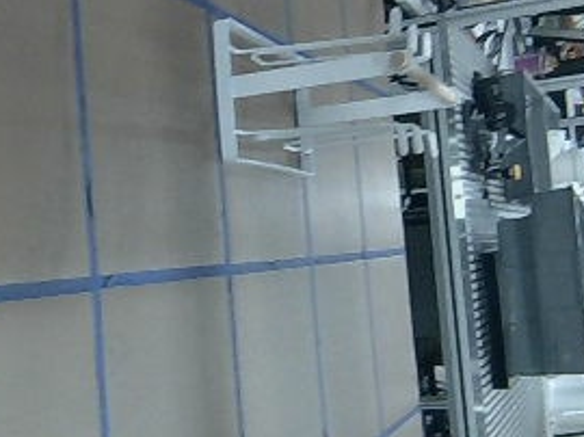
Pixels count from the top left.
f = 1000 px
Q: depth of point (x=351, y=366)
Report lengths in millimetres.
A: 1250
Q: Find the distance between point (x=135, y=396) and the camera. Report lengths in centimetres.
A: 71.5
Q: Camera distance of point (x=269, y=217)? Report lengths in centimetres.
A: 102.0
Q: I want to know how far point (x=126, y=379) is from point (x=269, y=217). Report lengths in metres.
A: 0.347
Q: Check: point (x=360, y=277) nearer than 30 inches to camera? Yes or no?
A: no
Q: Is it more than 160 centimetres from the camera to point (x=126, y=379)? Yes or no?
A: no
